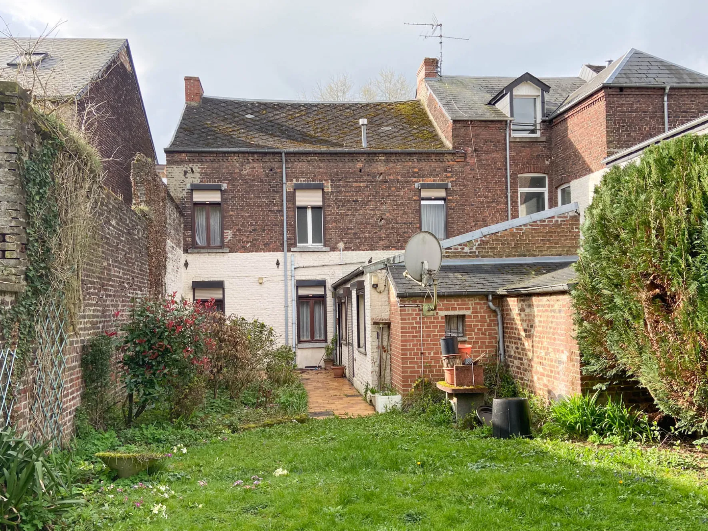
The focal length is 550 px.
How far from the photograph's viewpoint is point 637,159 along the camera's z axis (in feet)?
27.4

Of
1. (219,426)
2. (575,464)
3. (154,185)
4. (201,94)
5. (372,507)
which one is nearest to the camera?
(372,507)

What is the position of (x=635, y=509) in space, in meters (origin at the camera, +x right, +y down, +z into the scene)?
(2.42, 2.10, 4.64)

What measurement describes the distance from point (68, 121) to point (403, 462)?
6.43m

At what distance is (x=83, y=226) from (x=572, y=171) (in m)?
15.0

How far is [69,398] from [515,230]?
878cm

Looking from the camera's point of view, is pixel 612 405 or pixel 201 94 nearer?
pixel 612 405

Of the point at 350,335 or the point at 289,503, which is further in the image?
the point at 350,335

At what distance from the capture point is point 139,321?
8715 millimetres

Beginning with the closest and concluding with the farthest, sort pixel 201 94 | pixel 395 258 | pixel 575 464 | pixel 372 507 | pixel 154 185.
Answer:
1. pixel 372 507
2. pixel 575 464
3. pixel 395 258
4. pixel 154 185
5. pixel 201 94

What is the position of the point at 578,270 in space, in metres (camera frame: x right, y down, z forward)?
(3.08, 0.07, 7.53)

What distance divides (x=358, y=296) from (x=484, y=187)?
7.45 m

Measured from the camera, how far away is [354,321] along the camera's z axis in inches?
554

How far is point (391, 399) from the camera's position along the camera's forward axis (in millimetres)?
9947

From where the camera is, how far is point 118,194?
1554cm

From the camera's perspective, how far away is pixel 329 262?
1854cm

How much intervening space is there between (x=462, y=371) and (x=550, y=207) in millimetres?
12530

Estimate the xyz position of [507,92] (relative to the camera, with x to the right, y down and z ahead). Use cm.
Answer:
(525, -592, 1903)

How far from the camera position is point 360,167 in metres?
18.8

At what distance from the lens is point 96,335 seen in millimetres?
8348

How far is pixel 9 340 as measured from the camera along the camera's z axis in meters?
5.69

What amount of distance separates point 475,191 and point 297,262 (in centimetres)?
652

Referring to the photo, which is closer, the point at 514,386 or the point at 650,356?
the point at 650,356
